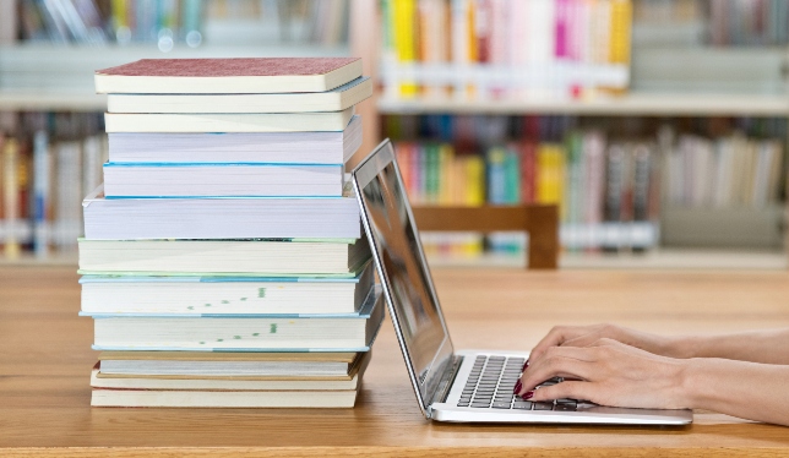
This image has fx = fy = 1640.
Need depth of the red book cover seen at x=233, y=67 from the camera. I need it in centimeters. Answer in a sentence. Measured from the camera, the red book cover seen at x=233, y=67 is 145 centimeters away.
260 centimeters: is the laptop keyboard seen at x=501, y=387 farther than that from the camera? no
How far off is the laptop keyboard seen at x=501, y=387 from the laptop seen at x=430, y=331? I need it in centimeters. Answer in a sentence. The direct distance between the laptop seen at x=430, y=331 and the laptop keyboard seen at x=501, y=387 works out to 9 centimeters.
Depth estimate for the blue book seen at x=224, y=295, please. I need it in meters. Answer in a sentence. The estimated depth of the blue book seen at x=224, y=295 from the camera is 1.43 meters.
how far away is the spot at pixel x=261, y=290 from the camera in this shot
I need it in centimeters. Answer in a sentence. In this image, the depth of the spot at pixel x=261, y=290 is roughly 143 centimeters.
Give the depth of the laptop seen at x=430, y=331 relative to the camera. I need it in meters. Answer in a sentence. In camera coordinates, the laptop seen at x=430, y=331 has a depth of 1.53 meters.
